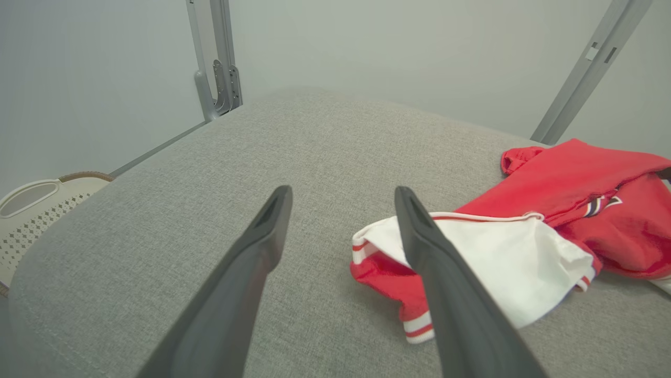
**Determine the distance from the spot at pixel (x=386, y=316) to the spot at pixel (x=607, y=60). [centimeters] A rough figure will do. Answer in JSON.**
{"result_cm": 82}

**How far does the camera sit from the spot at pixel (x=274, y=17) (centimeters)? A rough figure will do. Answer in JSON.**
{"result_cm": 69}

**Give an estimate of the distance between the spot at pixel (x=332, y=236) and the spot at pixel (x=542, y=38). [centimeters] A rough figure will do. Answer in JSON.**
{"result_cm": 71}

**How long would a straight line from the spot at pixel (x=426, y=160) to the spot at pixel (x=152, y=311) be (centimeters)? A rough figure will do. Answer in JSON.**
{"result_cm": 28}

